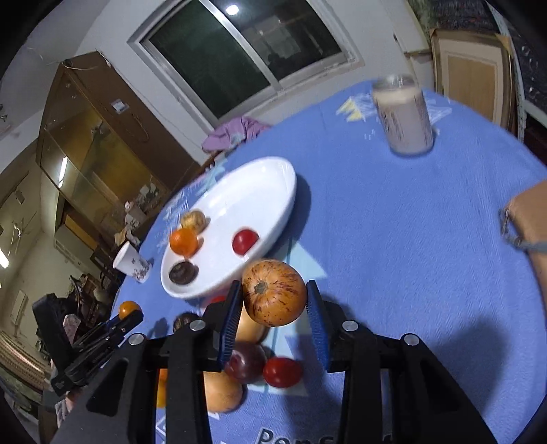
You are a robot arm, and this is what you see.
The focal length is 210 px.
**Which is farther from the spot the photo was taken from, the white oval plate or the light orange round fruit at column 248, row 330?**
The white oval plate

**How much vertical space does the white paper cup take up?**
Approximately 7.8 centimetres

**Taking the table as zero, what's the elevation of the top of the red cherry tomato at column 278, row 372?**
Approximately 2.5 centimetres

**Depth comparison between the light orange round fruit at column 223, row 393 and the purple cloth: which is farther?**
The purple cloth

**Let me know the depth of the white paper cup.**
Approximately 38.1 centimetres

